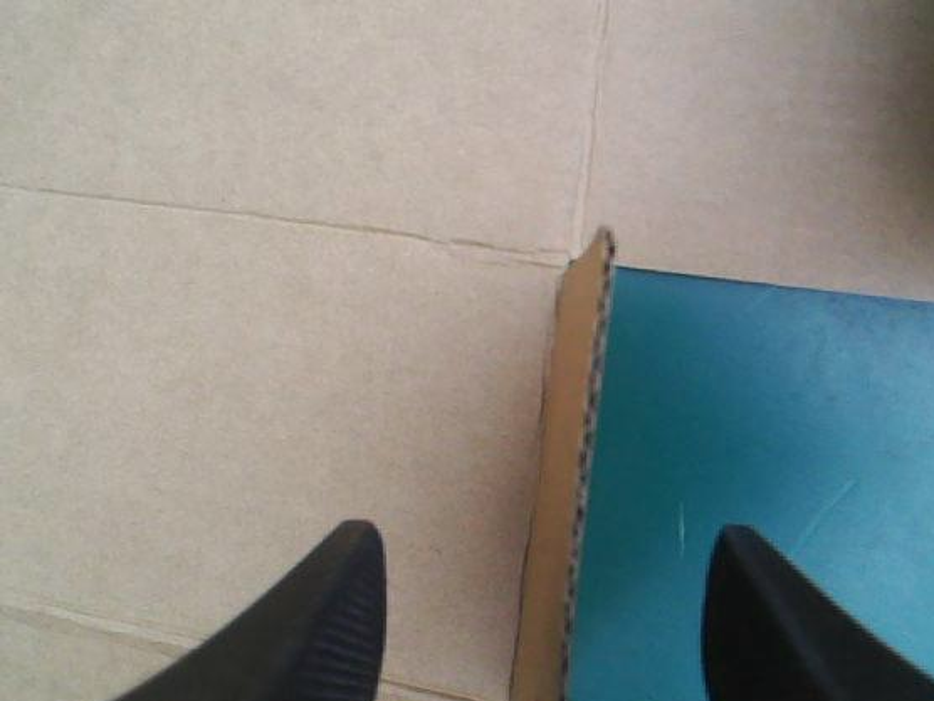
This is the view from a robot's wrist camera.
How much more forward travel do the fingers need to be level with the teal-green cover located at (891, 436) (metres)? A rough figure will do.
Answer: 0.05 metres
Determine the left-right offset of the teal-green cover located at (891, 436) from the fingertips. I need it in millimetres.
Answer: 71 millimetres right
